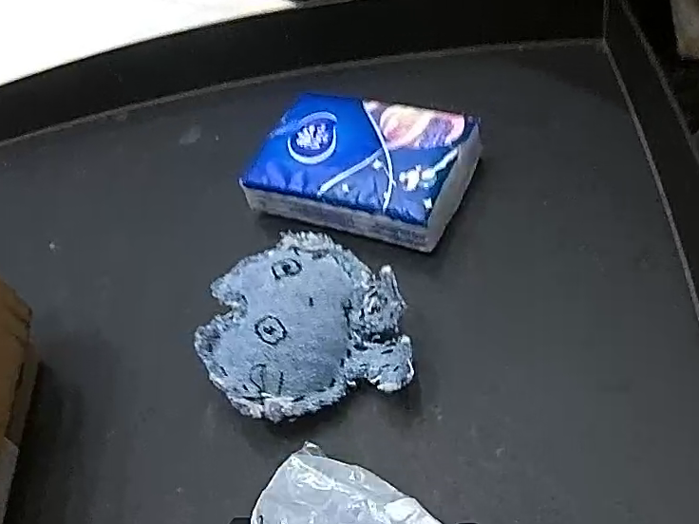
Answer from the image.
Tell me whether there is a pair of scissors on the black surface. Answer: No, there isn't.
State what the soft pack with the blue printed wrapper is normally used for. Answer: It holds tissues for wiping hands, faces or spills.
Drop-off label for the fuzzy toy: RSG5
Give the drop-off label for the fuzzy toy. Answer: The drop-off label for the fuzzy toy is RSG5.
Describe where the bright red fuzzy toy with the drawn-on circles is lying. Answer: The fuzzy toy is greyish blue, not red; it's in the middle of the black surface.
In the real world, how long is the blue tissue pack @ (367, 167)? Answer: ~7.6 cm
